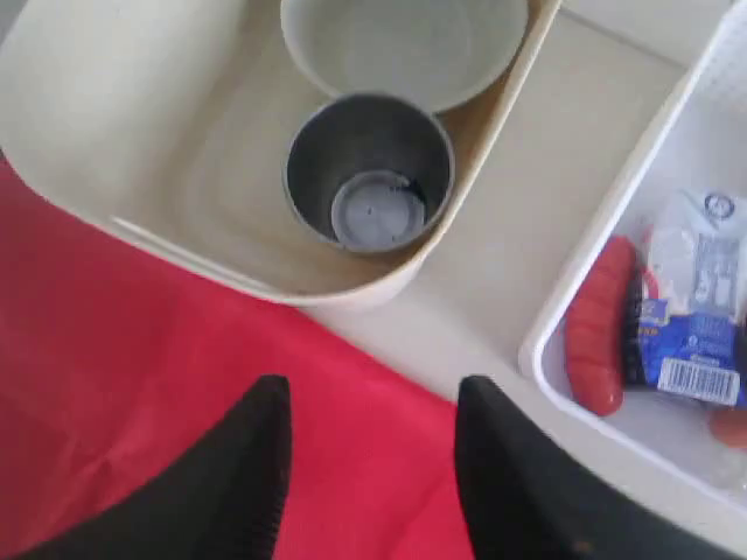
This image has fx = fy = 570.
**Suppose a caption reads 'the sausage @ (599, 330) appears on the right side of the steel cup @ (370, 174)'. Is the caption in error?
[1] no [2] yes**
[1] no

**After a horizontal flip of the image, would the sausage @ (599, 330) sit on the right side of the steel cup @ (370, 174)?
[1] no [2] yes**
[1] no

